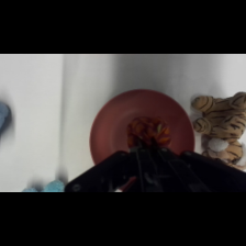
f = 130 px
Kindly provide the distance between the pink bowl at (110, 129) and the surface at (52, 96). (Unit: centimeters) 14.2 cm
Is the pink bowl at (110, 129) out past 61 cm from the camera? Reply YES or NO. NO
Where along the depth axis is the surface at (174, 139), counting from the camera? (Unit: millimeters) 258 mm
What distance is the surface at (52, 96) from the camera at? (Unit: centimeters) 27.9 cm
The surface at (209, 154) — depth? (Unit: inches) 9.9 in
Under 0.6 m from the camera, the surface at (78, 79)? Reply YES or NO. YES
